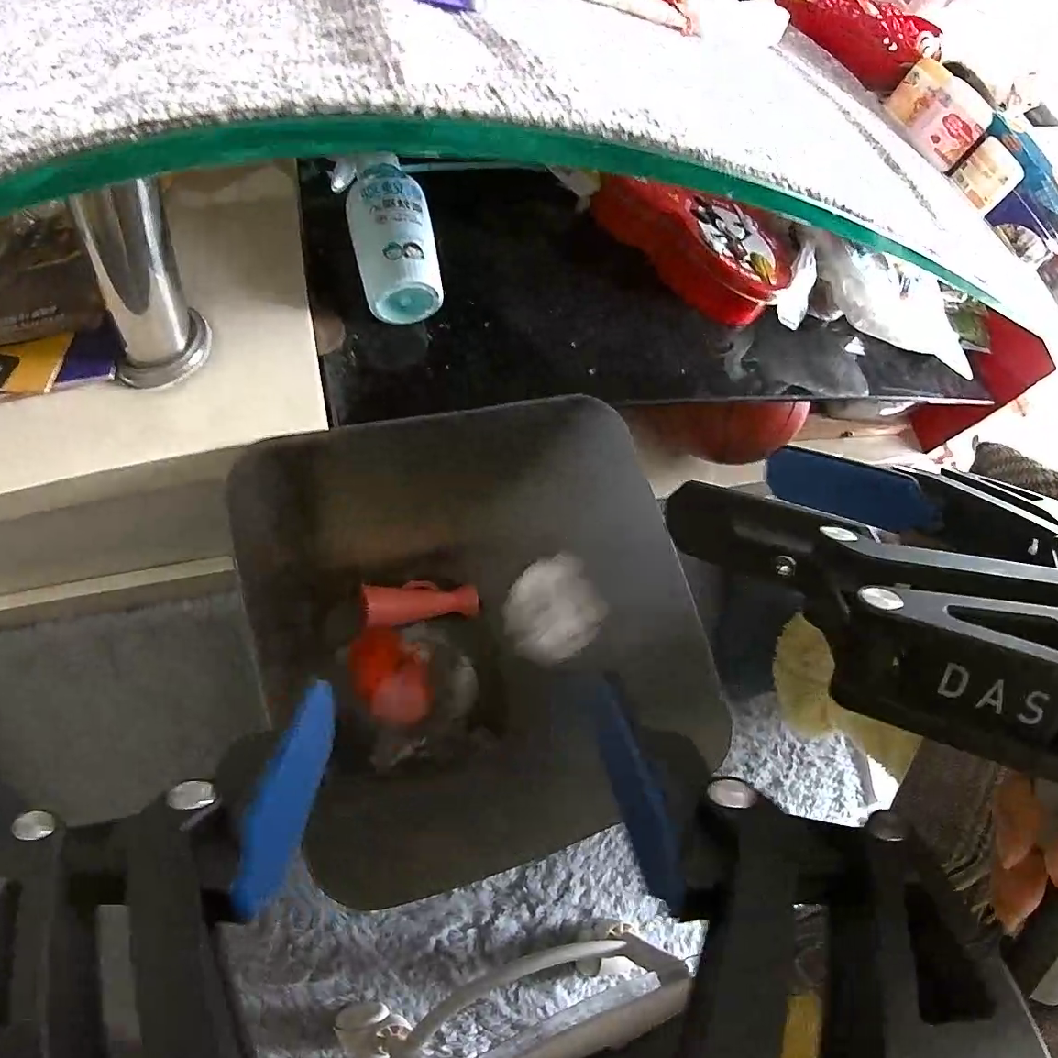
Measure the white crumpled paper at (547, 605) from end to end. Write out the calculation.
Actual size ≈ 4.2 cm
Endpoints: (526, 568), (576, 656)
Apparent size = √((576 − 526)² + (656 − 568)²) = 101 px
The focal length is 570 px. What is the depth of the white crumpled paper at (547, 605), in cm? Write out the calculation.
Distance = focal length × actual size / apparent size = 570 × 4.2 / 101 = 23.7 cm
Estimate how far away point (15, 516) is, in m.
0.21
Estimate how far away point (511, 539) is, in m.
0.24
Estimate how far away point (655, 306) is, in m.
0.34
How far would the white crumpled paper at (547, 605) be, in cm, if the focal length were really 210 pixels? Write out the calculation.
Distance = focal length × actual size / apparent size = 210 × 4.2 / 101 = 8.7 cm
